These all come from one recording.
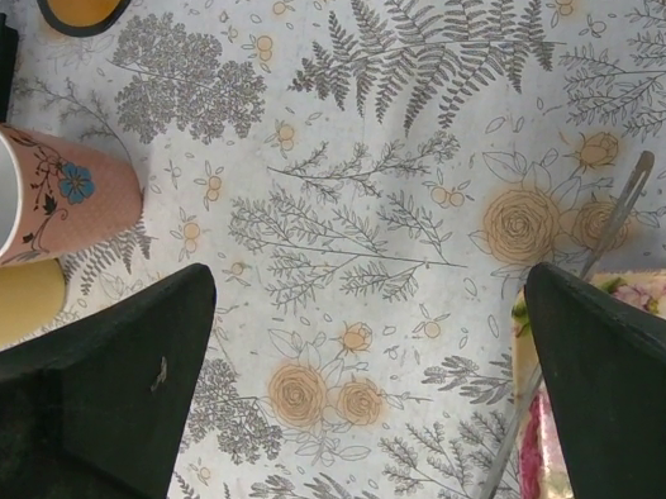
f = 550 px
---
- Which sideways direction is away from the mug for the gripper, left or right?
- Right.
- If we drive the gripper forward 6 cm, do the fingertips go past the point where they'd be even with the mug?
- No.
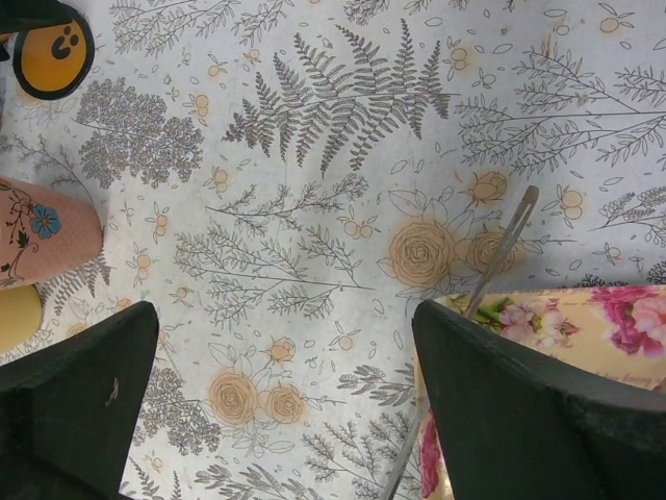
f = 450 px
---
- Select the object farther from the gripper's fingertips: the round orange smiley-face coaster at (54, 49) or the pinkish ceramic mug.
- The round orange smiley-face coaster.
